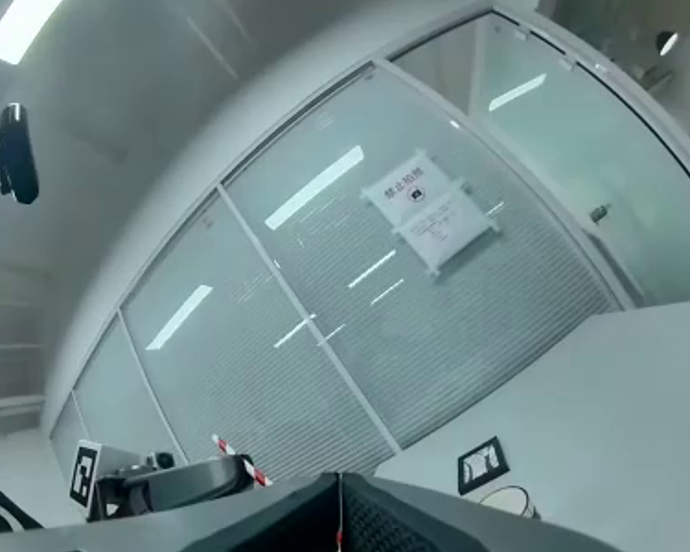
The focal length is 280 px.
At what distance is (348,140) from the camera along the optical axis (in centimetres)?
135.4

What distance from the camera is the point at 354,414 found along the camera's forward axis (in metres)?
1.047

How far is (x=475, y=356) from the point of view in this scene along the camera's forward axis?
0.983 metres

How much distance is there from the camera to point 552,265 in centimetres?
98.1

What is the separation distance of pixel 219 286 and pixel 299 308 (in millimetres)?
483

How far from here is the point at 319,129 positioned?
4.665 feet

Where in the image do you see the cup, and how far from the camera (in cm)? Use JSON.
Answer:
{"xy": [519, 505], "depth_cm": 20.6}

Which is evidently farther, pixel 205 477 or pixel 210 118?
pixel 210 118

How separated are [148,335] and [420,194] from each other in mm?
1698

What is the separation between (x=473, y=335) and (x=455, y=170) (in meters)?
0.704

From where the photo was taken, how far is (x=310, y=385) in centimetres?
112.7

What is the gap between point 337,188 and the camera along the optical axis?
1306mm

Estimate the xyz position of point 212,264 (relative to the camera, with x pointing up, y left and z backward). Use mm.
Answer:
(82, 702, -1428)

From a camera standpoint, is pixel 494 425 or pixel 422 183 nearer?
pixel 494 425

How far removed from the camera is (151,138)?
6.034ft

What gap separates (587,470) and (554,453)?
98 millimetres

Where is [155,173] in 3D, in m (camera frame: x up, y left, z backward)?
(0.767, 1.301, -1.751)

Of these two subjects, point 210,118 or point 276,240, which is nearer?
point 276,240
